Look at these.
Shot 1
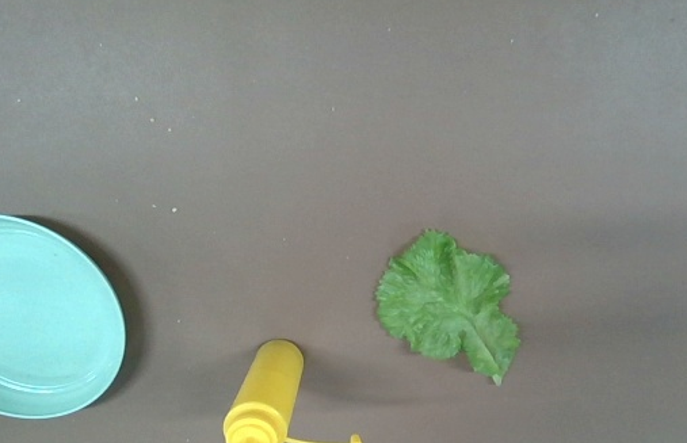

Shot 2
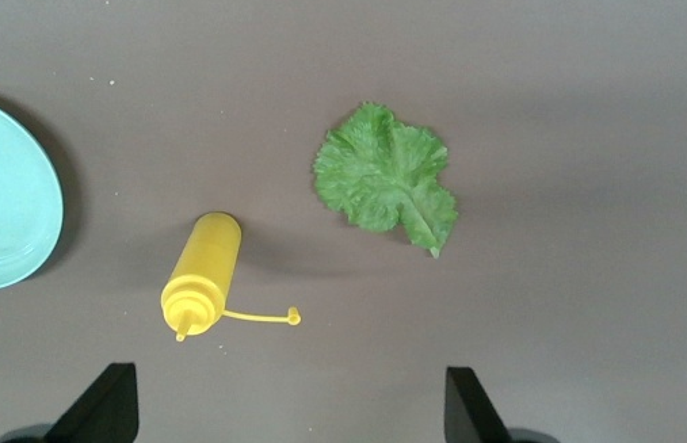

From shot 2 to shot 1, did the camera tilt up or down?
up
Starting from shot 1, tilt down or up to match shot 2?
down
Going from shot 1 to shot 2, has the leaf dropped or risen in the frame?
risen
